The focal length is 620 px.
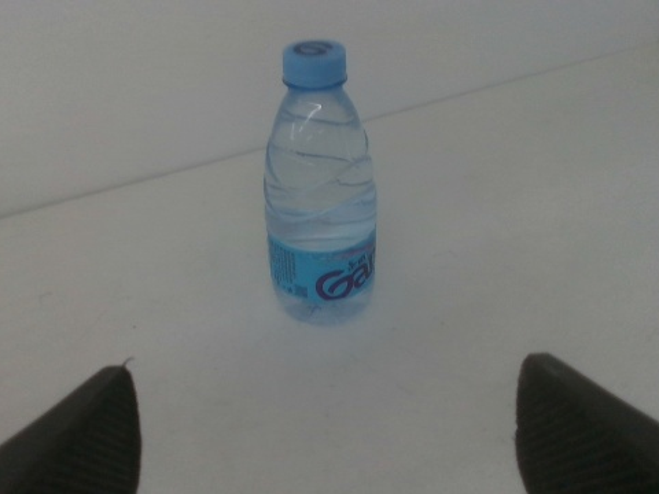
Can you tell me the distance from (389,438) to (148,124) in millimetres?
340

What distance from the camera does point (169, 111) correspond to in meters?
0.524

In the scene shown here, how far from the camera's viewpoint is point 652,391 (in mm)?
336

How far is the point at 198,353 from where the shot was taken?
0.371 metres

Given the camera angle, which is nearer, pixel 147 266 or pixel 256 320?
pixel 256 320

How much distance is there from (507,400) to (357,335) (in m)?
0.093

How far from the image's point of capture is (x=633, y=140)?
1.847 feet

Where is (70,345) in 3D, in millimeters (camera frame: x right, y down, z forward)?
(-160, 61, 380)

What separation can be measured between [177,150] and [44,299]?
0.187m

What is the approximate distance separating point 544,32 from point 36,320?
57.0 cm

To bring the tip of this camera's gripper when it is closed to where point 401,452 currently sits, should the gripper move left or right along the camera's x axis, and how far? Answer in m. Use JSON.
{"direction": "right", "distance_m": 0.035}

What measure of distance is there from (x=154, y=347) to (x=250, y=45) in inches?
10.97

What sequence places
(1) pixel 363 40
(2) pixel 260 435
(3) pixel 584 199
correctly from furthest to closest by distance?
(1) pixel 363 40
(3) pixel 584 199
(2) pixel 260 435

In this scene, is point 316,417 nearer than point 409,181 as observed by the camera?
Yes

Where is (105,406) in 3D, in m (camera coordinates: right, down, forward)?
(-0.036, 0.026, 0.099)

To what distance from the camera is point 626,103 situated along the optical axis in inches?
24.60

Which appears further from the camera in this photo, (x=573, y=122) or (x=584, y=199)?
(x=573, y=122)

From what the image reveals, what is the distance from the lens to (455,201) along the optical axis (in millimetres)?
495

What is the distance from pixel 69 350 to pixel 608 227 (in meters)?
0.378

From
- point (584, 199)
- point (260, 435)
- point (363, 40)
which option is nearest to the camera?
point (260, 435)

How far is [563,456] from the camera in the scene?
100mm

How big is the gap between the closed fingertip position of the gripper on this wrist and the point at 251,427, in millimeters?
221

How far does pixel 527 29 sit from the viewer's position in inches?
25.98

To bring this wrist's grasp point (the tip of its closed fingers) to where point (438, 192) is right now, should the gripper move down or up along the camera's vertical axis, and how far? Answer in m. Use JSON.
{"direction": "up", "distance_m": 0.073}

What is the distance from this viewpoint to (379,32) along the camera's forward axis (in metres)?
0.577

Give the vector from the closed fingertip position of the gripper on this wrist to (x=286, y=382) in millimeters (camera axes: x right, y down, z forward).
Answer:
(-25, 47, 232)

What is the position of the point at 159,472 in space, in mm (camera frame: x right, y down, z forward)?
(-84, 112, 306)
